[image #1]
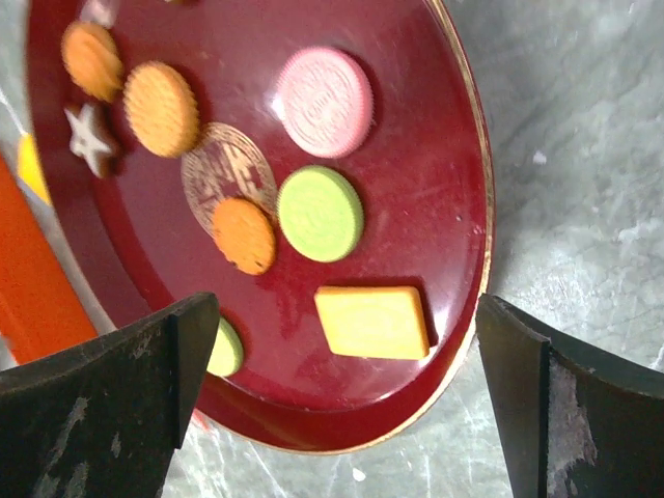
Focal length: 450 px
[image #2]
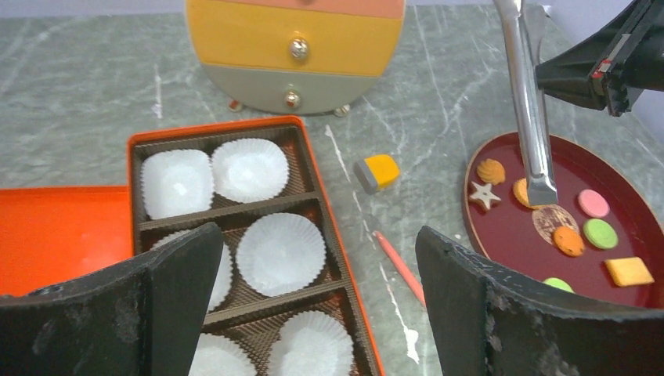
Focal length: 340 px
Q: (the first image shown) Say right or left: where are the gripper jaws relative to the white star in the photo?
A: right
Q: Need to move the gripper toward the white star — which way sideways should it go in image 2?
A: right
